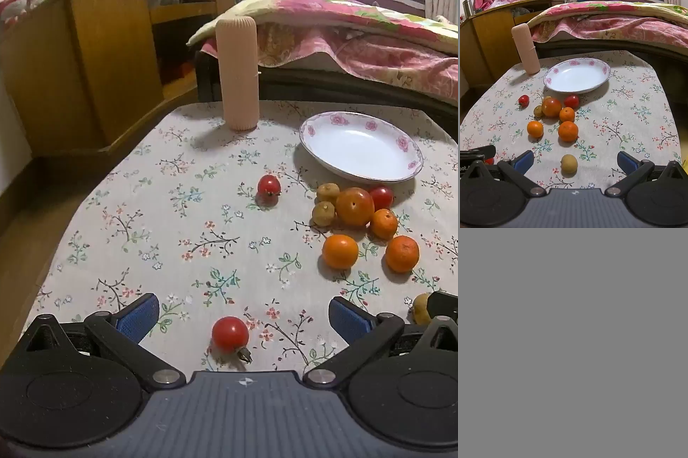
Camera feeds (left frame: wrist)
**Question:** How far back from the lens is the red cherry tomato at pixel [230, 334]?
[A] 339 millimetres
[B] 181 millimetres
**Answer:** B

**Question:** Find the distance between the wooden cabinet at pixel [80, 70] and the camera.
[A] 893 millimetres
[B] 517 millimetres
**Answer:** B

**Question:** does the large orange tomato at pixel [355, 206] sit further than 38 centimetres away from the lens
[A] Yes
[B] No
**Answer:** B

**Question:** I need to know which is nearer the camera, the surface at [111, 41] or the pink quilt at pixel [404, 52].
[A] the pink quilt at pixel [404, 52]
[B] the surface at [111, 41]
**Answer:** A

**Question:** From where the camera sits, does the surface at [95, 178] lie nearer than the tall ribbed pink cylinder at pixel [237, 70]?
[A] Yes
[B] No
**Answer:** B

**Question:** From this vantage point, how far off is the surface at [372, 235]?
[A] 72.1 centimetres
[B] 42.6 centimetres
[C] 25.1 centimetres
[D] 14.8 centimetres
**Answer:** C

